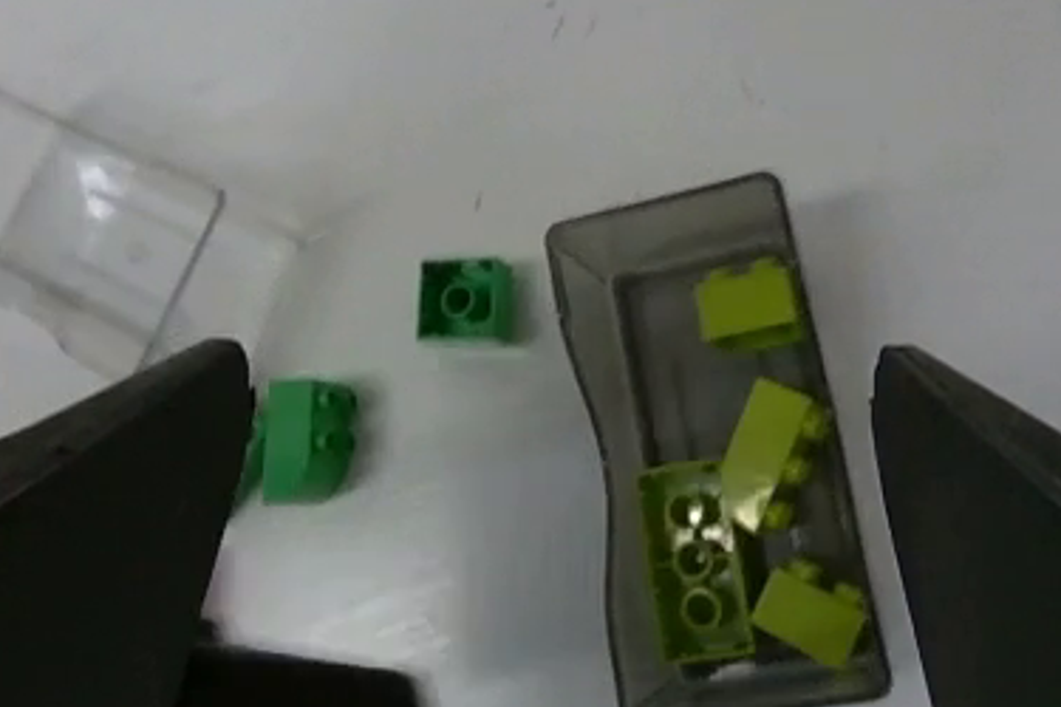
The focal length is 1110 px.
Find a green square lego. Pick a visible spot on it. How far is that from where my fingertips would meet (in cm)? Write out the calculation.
Where the fingertips would meet: pixel (555, 369), depth ≈ 14.9 cm
Green square lego: pixel (465, 292), depth ≈ 43.0 cm
Ahead = object depth − fingertip depth = 43.0 − 14.9 = 28.1 cm
Right of the fingertips ≈ -4.6 cm
Down from the fingertips ≈ 0.6 cm
Distance = √(ahead² + right² + down²) = √(28.1² + (-4.6)² + 0.6²) = 28.5 cm
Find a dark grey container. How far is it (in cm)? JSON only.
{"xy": [666, 391], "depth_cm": 41.1}
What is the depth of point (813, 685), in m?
0.37
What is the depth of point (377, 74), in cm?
48.0
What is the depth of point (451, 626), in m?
0.41
